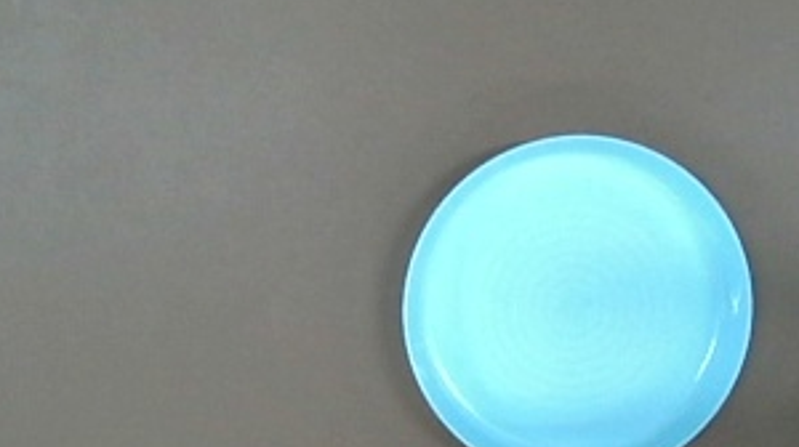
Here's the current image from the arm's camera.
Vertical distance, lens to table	561 millimeters
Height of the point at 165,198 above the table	0 millimeters
